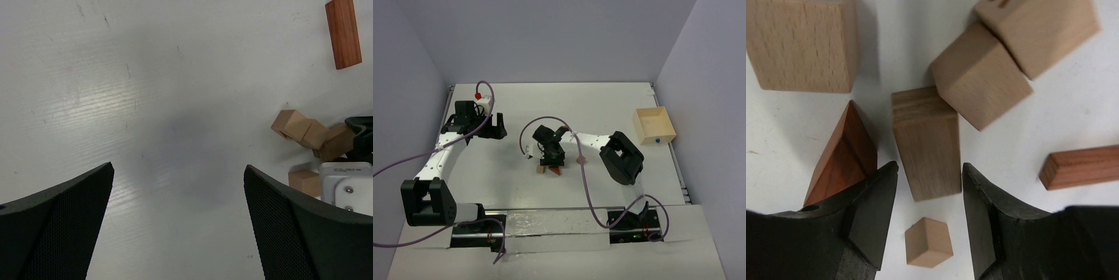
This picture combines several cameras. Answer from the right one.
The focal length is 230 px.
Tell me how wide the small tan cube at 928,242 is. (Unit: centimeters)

approx. 4.0 centimeters

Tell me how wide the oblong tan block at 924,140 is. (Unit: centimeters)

approx. 2.9 centimeters

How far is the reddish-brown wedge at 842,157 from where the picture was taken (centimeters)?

approx. 10.6 centimeters

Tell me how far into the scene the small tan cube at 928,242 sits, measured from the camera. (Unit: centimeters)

approx. 19.1 centimeters

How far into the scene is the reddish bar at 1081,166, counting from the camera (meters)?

approx. 0.169 meters

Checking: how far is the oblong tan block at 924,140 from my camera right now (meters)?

approx. 0.108 meters

